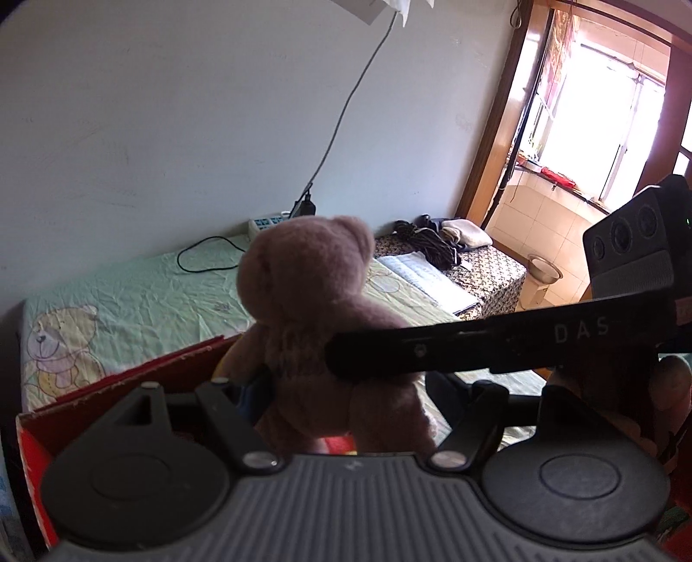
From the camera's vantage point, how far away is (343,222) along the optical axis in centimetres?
15.8

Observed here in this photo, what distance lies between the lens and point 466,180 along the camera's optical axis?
1.454 metres

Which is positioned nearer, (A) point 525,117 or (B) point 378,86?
(B) point 378,86

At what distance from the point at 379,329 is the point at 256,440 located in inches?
2.90

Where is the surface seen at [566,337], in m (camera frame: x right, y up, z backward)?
(0.065, -0.016, -0.083)

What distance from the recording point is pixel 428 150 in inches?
43.76

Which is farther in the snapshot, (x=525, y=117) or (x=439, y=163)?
(x=525, y=117)

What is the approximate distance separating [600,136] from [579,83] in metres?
0.472

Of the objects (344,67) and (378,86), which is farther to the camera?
(378,86)

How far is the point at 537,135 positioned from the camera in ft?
6.982

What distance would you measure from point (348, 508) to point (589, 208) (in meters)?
2.795

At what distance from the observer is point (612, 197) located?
6.313ft

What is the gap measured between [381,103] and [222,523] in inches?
38.01

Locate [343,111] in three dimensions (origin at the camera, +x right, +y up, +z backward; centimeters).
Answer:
(-3.4, 45.2, -74.2)

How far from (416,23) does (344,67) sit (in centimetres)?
31.6

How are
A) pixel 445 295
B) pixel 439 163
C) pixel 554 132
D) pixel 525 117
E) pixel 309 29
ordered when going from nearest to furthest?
pixel 309 29 < pixel 445 295 < pixel 439 163 < pixel 525 117 < pixel 554 132

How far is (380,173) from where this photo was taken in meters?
0.997

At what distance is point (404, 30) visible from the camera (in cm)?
69.0

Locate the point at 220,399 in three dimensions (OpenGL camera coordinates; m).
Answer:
(-0.042, -0.034, -0.088)

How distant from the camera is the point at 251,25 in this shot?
44.2 cm

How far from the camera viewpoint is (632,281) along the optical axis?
130 mm

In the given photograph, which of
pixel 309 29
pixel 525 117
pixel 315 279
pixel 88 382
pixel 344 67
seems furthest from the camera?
pixel 525 117

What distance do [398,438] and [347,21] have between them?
2.710ft
